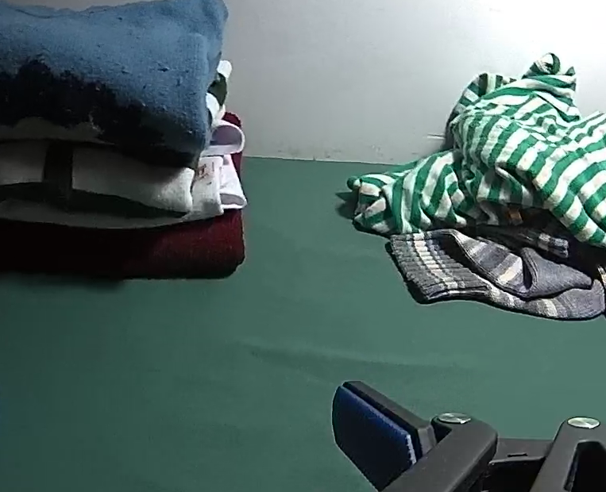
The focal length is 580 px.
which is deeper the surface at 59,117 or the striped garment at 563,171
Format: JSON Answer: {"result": "striped garment at 563,171"}
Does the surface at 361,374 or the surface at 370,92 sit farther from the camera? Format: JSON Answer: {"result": "surface at 370,92"}
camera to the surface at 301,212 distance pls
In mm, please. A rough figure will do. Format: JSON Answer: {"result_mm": 527}
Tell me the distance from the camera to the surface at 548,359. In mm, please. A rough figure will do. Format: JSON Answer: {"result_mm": 405}
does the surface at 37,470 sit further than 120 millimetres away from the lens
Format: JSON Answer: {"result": true}
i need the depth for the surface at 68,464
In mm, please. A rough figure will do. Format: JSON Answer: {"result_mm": 282}
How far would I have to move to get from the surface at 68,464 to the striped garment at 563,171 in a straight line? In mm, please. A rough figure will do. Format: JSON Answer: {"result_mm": 432}
